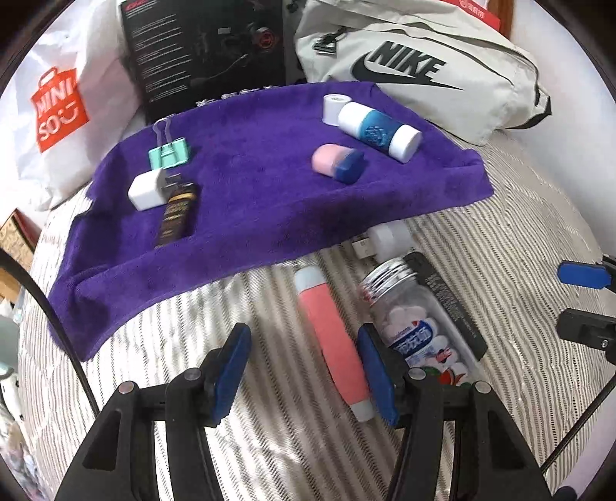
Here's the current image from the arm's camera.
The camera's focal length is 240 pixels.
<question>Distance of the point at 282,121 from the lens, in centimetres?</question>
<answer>~22.9 centimetres</answer>
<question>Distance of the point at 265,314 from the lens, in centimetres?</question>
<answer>~13.0 centimetres</answer>
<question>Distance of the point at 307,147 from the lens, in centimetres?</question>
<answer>~20.1 centimetres</answer>
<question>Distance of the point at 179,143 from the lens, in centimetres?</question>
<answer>~18.4 centimetres</answer>
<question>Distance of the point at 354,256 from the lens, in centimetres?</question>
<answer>~14.7 centimetres</answer>
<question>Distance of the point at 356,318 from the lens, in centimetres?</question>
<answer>~12.8 centimetres</answer>
